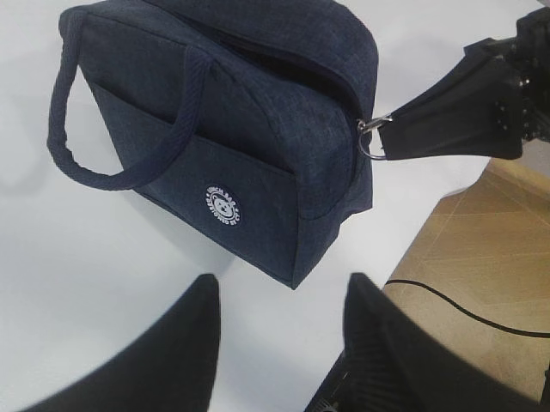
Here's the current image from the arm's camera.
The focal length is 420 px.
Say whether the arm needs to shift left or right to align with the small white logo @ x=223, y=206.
left
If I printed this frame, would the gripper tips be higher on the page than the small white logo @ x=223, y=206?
no
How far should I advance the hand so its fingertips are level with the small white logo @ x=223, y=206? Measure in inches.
6.4 inches
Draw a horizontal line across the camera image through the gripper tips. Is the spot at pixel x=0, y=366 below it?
yes
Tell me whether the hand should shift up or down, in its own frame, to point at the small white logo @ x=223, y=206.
down
